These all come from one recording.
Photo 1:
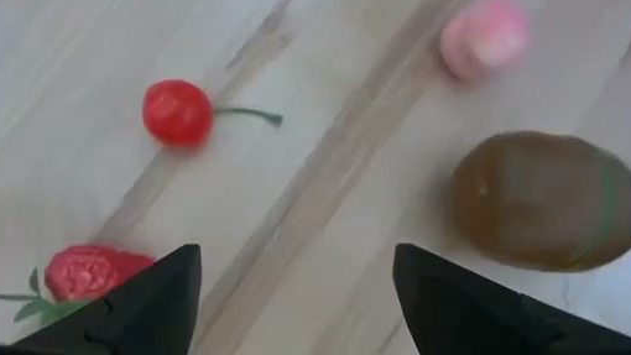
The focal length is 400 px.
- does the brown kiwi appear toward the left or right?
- Right.
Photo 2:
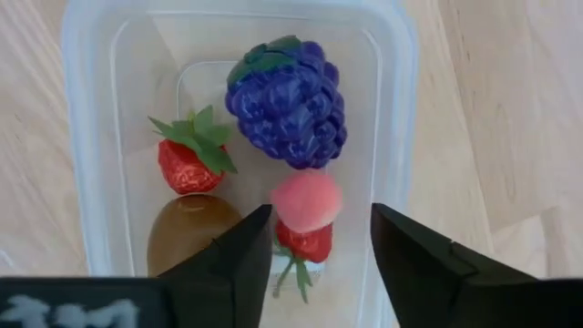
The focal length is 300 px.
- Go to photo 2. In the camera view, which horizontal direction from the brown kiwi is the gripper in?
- Right.
